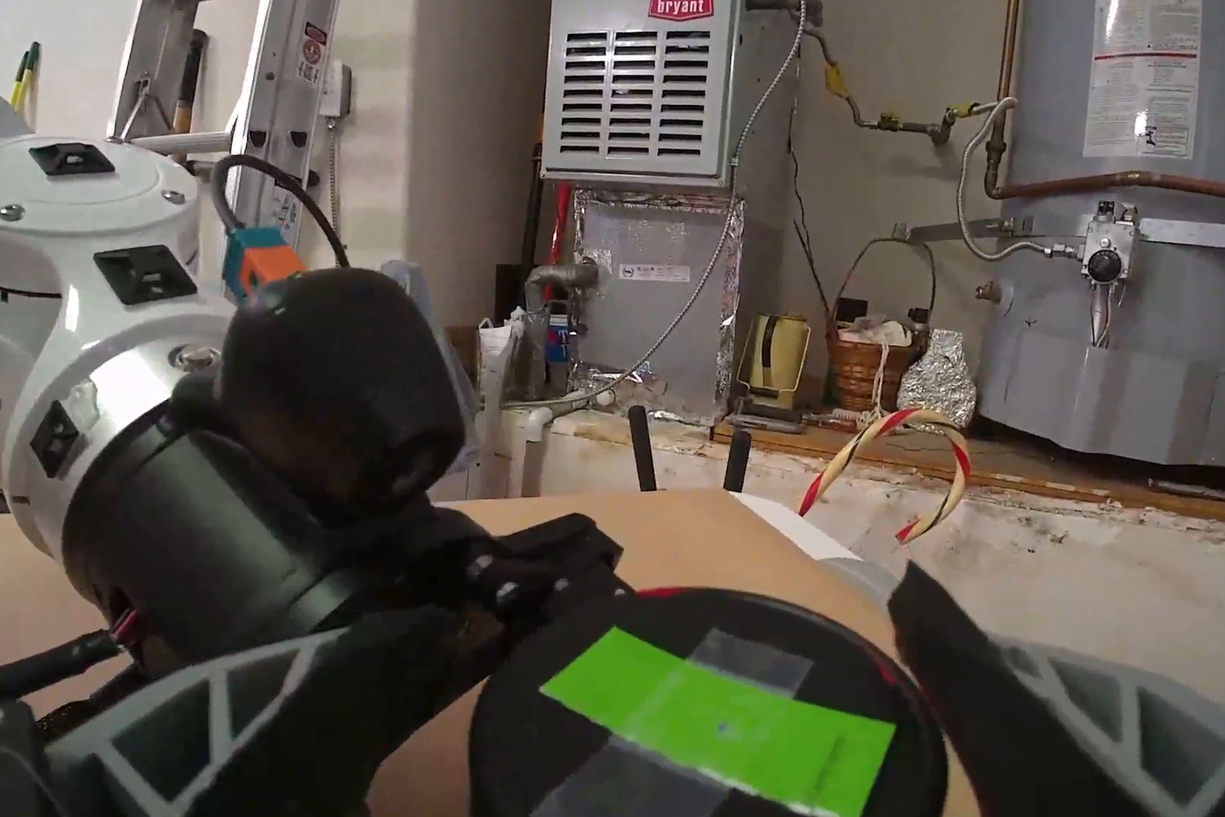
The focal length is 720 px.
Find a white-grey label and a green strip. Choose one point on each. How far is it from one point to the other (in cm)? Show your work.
White-grey label: pixel (625, 270), depth ~ 148.1 cm
Green strip: pixel (809, 758), depth ~ 9.6 cm
Gap across the image ~ 39.1 cm
Depth gap = 148.1 - 9.6 = 138.5 cm
Total distance = sqrt(gap across the image**2 + depth gap**2) = sqrt(39.1**2 + 138.5**2) = 143.9 cm
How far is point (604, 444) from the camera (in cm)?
133.1
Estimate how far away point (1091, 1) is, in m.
1.19
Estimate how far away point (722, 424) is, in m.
1.40
